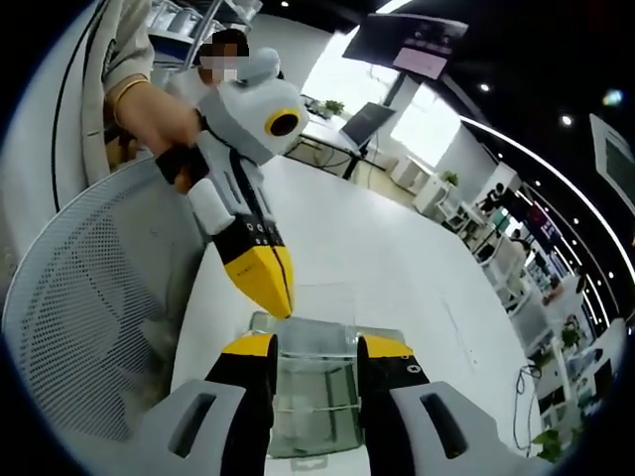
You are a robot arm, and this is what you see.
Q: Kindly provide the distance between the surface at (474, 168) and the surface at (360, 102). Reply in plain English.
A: 3.63 metres or so.
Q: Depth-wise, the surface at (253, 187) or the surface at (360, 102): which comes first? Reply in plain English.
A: The surface at (253, 187) is the nearer one.
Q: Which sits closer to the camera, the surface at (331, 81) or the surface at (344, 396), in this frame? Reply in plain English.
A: The surface at (344, 396) is closest.
